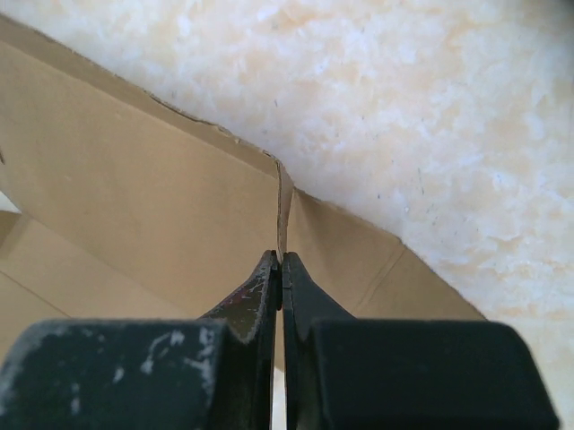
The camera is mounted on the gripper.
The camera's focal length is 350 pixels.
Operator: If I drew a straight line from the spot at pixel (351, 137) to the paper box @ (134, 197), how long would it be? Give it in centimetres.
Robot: 19.2
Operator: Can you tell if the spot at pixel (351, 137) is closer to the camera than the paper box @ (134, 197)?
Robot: no
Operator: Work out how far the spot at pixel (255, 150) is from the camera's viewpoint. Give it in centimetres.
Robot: 20.9
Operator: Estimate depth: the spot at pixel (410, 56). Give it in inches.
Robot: 12.9
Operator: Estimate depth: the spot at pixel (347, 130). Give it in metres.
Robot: 0.324
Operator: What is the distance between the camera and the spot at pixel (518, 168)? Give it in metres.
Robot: 0.301
